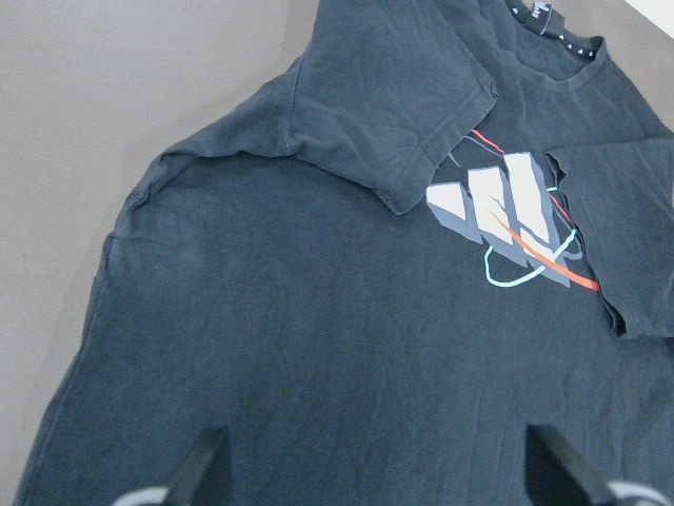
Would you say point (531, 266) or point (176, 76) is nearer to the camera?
point (176, 76)

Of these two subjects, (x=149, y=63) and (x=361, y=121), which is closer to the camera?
(x=149, y=63)

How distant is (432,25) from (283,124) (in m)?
0.183

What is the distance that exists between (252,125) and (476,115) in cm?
20.5

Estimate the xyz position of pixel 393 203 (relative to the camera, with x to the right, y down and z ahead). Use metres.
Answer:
(0.041, -0.038, 0.362)

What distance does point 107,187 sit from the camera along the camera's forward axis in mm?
284

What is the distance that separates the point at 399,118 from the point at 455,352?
184 mm

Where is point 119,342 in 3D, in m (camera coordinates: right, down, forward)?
(-0.118, 0.047, 0.266)

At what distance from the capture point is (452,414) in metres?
0.353

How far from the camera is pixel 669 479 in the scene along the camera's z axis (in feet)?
1.440

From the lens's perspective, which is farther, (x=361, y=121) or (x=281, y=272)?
(x=361, y=121)

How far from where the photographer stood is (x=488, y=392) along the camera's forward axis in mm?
373

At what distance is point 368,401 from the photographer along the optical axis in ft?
1.071

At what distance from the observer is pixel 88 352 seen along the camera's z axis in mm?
258

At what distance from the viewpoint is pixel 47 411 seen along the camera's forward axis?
0.245 meters

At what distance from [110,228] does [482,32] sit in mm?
364

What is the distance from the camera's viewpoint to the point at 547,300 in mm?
424

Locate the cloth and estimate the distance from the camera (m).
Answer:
(316, 348), 0.319 m
